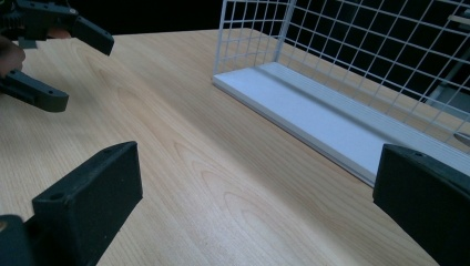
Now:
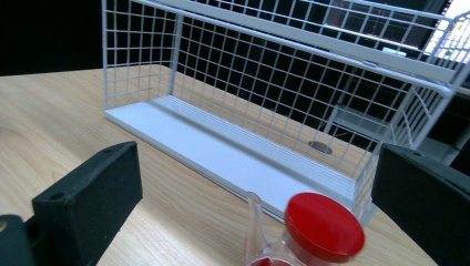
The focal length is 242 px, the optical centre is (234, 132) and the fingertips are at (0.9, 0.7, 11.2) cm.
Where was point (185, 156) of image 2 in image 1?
[314, 137]
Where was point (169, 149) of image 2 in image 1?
[292, 125]
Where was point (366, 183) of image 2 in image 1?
out of view
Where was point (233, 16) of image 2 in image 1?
out of view
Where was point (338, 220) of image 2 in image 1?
out of view
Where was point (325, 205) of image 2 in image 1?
out of view
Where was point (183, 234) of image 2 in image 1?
[338, 244]
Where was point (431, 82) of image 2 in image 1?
out of view
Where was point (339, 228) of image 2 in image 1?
out of view
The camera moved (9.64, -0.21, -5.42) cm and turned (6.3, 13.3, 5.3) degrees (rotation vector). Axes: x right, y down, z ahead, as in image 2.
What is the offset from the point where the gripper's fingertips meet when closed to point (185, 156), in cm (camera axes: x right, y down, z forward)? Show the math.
Match in image 1: (314, 137)
Lens distortion: small
With the camera's turn undone = (314, 137) rotated by (-6.3, -13.3, -5.3) degrees = (257, 158)
Disparity in x = 257 − 185 = 72 px
Pixels from centre = 257 − 234 = 23 px
Depth = (focal length × move right − pixels from centre × move ahead) ÷ disparity = (242 × 9.64 − 23 × (-5.42)) ÷ 72 = (2332.88 − (-124.66)) ÷ 72 = 2457.54 ÷ 72 = 34.1 cm
Right of the camera = (x − centre x) × depth ÷ focal length = (185 − 234) × 34.1 ÷ 242 = -6.9 cm
Down from the camera = (y − centre y) × depth ÷ focal length = (156 − 132) × 34.1 ÷ 242 = 3.4 cm
Offset = (right, down, depth) − fingertips = (-6.9, 3.4, 34.1) − (0.9, 0.7, 11.2) = (-7.8, 2.7, 22.9) cm
Between the fingers? no
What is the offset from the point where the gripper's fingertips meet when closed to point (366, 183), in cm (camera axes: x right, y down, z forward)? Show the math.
Match in image 1: out of view, so can't triangulate
Depth ≈ 31.6 cm
Right of the camera ≈ 17.4 cm
Down from the camera ≈ 6.7 cm
Offset = (right, down, depth) − fingertips = (17.4, 6.7, 31.6) − (0.9, 0.7, 11.2) = (16.5, 6.0, 20.4) cm
Between the fingers? no
